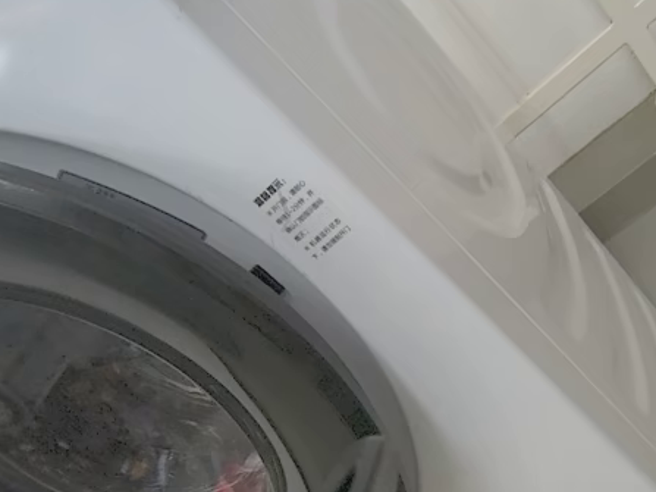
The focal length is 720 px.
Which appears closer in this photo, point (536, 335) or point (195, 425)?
point (536, 335)

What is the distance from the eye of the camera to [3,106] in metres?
0.443

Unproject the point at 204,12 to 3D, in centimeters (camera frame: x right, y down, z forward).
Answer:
(-5.8, -11.4, 41.8)

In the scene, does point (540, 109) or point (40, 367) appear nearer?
point (40, 367)

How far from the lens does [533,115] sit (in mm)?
1356

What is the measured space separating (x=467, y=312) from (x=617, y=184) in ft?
2.934

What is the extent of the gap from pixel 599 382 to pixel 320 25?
1.049 feet

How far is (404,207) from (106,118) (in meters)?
0.161

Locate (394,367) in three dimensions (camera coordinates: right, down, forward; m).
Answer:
(0.039, 0.076, 0.463)

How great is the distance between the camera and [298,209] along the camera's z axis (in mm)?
430

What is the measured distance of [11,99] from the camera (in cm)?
44.0

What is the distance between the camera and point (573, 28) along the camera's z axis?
1.354m

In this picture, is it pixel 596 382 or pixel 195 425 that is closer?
pixel 596 382

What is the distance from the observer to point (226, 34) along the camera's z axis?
0.424m

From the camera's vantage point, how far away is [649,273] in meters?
1.074

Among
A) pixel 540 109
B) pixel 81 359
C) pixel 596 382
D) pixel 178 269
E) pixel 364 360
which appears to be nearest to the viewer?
pixel 178 269

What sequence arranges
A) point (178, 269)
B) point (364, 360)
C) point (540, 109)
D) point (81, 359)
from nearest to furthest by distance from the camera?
point (178, 269), point (364, 360), point (81, 359), point (540, 109)

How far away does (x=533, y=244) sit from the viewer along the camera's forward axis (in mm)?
626

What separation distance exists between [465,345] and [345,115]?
0.157m

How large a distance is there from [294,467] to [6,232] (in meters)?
0.199

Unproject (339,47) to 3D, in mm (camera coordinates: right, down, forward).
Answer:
(11, -134, 552)

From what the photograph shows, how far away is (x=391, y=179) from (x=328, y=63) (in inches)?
3.66

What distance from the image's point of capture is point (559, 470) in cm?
47.4
